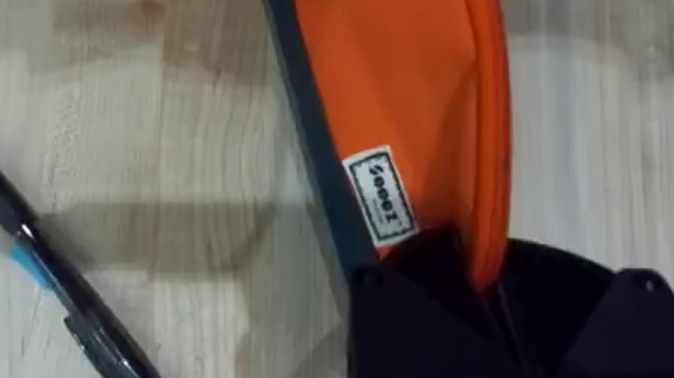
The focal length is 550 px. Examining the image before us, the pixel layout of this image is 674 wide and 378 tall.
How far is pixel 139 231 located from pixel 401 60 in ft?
0.432

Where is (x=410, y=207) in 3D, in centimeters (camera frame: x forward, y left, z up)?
(20.9, -2.8, -0.7)

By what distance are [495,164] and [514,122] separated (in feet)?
0.402

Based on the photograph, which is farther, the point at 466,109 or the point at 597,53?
the point at 597,53

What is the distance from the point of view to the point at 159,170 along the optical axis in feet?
0.794

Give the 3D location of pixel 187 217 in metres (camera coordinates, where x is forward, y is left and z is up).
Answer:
(0.241, 0.066, -0.013)

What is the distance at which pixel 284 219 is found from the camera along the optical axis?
0.250 metres

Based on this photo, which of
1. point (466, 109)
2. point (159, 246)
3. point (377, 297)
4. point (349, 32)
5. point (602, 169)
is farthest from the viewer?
point (602, 169)

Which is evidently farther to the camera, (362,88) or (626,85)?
(626,85)

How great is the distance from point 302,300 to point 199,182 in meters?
0.070

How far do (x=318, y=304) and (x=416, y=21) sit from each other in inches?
5.09

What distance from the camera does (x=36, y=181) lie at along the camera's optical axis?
0.231 m

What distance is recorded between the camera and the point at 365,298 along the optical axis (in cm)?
14.6

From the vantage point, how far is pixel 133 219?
0.776ft

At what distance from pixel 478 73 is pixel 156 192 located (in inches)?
5.70

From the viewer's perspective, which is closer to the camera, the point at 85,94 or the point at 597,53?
the point at 85,94

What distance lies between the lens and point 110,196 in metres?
0.236

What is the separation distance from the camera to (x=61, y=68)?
24.0 cm

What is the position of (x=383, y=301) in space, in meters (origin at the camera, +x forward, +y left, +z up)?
(0.146, -0.013, -0.030)

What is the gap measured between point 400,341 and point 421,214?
81mm

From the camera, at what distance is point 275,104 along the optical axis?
25.8cm

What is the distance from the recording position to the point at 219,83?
10.00 inches

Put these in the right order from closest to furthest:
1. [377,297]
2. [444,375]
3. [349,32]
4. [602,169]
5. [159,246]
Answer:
1. [444,375]
2. [377,297]
3. [349,32]
4. [159,246]
5. [602,169]
